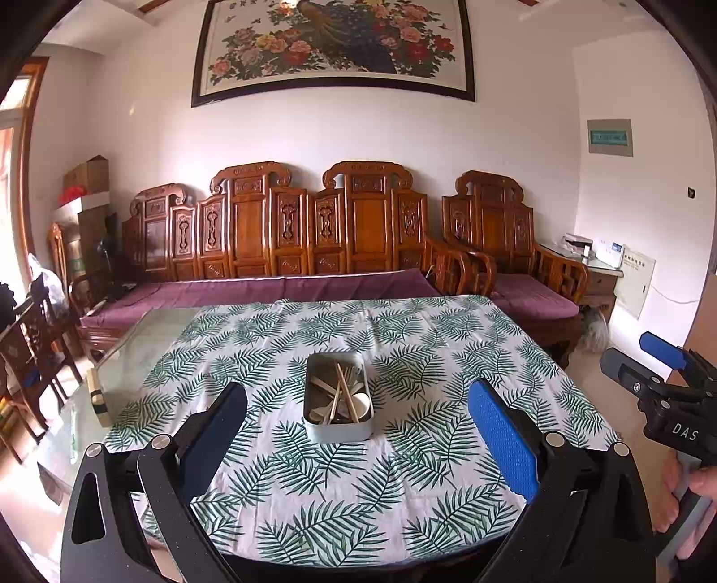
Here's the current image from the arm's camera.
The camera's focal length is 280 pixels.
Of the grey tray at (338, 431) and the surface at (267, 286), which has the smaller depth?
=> grey tray at (338, 431)
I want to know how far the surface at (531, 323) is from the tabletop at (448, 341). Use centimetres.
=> 68.2
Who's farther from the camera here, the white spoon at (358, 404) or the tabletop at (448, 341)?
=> tabletop
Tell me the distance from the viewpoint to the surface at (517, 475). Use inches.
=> 2.7
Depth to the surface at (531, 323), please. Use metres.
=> 1.119
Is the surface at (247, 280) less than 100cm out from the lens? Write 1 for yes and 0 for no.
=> 0
